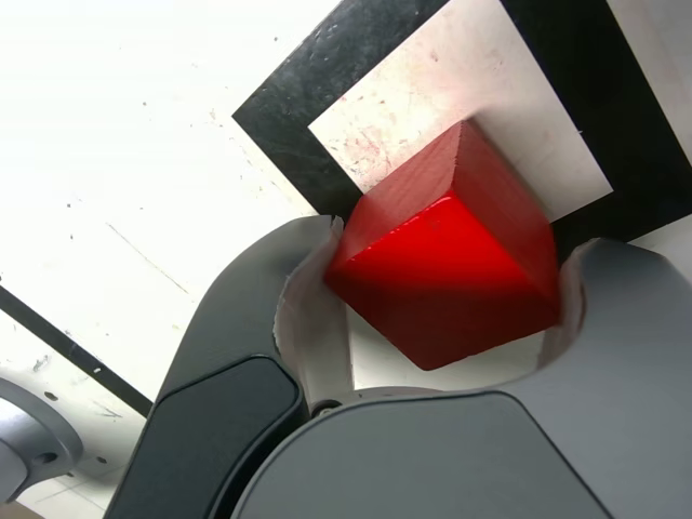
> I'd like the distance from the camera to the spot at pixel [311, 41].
Roughly 0.118 m.
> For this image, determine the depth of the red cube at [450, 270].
Roughly 0.093 m.
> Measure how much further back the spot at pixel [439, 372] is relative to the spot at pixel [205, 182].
Roughly 0.025 m.
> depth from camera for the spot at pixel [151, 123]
Roughly 0.144 m.
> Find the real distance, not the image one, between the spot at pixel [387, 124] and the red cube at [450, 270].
Roughly 0.055 m.
